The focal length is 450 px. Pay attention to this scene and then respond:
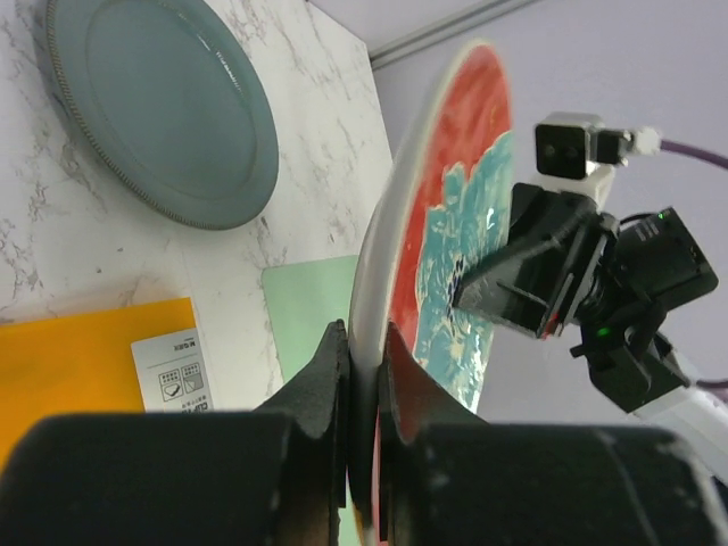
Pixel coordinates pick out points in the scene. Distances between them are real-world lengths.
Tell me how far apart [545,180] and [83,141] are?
33.2cm

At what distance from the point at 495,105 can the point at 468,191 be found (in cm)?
4.3

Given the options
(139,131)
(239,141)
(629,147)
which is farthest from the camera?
(239,141)

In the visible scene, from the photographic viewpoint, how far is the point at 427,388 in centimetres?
8.8

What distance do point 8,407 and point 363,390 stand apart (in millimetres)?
245

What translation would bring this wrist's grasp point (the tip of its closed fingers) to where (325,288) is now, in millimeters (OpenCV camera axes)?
(-52, -2, 385)

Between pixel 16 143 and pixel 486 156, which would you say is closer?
pixel 486 156

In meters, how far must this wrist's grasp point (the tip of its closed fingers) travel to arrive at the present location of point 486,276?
0.132

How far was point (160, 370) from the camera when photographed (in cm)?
30.0

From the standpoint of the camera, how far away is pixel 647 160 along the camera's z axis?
0.705m

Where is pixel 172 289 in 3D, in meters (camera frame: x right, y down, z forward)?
(-0.153, 0.011, 0.342)

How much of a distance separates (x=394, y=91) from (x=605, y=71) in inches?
14.47

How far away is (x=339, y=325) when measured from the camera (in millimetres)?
136

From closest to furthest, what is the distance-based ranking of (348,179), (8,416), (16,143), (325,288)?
(8,416)
(16,143)
(325,288)
(348,179)

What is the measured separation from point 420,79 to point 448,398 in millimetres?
854

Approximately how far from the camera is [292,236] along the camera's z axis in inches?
19.47

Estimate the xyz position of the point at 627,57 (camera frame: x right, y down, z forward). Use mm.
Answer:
(405, -343, 695)

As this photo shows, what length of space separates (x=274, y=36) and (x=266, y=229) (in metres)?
0.256

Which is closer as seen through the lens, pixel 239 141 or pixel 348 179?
pixel 239 141

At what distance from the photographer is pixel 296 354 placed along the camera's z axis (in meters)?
0.461

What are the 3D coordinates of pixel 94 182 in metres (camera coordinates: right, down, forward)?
(-0.189, -0.063, 0.302)

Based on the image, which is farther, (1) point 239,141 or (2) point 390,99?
(2) point 390,99

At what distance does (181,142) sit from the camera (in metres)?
0.359

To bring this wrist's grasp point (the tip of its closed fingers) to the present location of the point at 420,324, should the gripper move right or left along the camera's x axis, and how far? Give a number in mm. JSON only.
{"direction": "right", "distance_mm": 24}

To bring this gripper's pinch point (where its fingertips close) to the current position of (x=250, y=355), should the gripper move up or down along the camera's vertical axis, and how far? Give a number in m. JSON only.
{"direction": "down", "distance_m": 0.055}

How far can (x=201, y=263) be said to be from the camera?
0.373m

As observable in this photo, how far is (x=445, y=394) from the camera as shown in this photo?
3.36 inches
